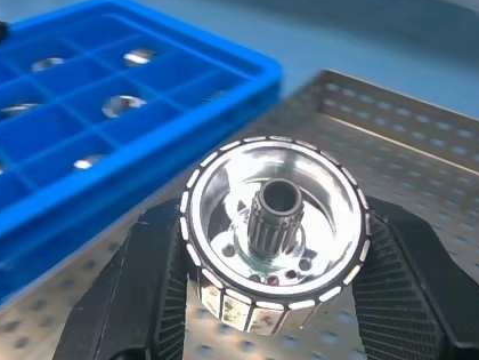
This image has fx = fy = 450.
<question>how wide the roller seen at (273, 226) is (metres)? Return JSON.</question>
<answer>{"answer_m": 0.038}</answer>
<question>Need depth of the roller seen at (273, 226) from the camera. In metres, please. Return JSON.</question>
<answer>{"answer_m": 0.078}</answer>
